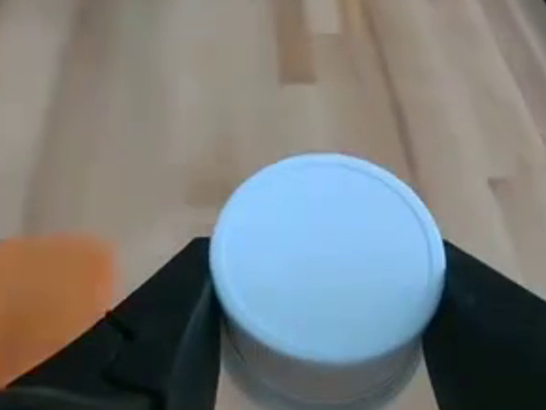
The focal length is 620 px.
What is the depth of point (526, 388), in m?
0.065
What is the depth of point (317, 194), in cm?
9.7
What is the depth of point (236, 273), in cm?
8.9
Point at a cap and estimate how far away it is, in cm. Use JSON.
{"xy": [324, 243], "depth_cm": 9.2}
